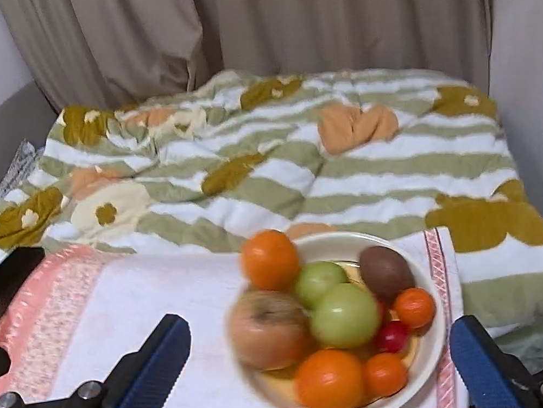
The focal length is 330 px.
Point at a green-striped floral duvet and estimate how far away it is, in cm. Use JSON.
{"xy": [316, 161], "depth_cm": 78.5}
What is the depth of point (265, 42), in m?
1.231
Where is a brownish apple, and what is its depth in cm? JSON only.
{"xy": [270, 337], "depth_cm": 24.6}
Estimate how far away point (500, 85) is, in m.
0.980
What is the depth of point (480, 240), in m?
0.463
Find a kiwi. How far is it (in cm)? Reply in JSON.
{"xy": [386, 272], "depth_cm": 28.9}
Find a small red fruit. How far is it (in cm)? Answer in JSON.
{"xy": [392, 337], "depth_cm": 26.7}
